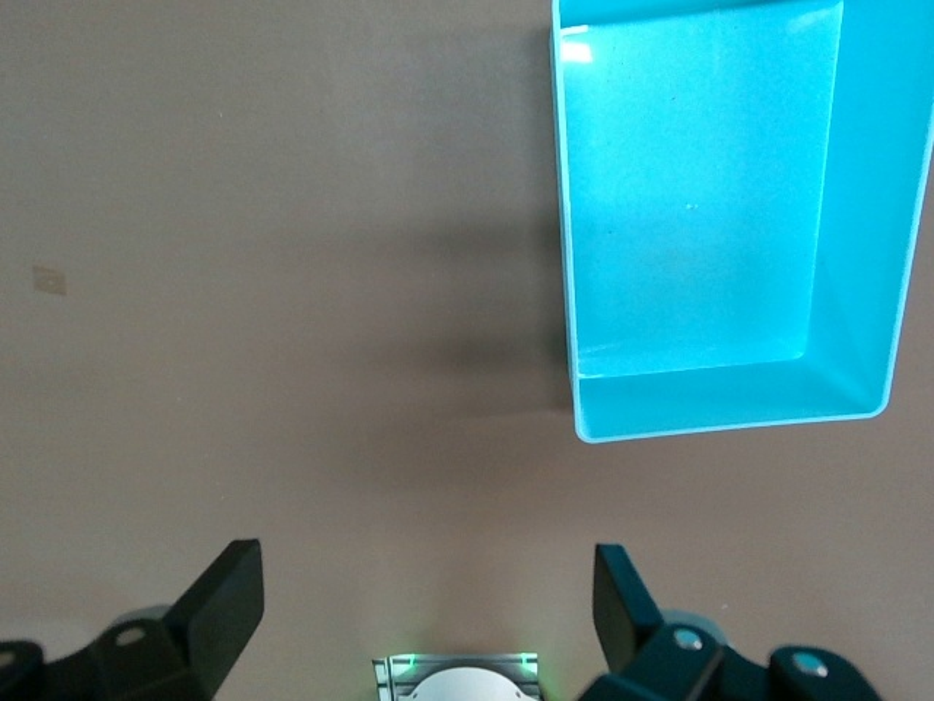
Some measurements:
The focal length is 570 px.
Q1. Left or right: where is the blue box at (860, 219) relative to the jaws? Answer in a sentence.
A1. For alignment with the blue box at (860, 219), the direction of travel is right.

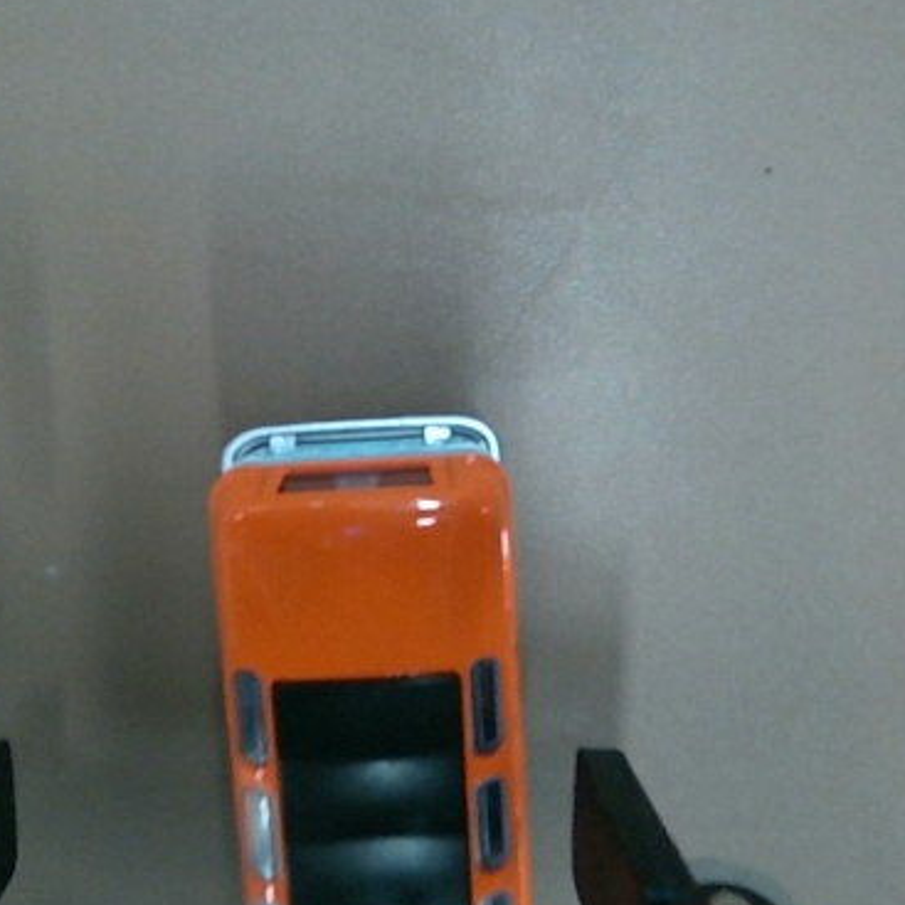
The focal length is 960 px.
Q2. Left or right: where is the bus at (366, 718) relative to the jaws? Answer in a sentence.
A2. For alignment with the bus at (366, 718), the direction of travel is right.

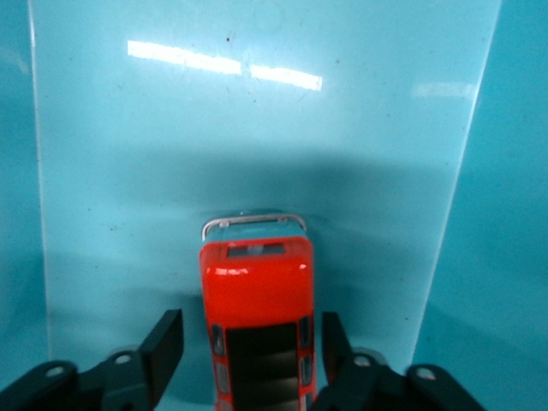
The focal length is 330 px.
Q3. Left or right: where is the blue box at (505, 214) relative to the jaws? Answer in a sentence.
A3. For alignment with the blue box at (505, 214), the direction of travel is right.

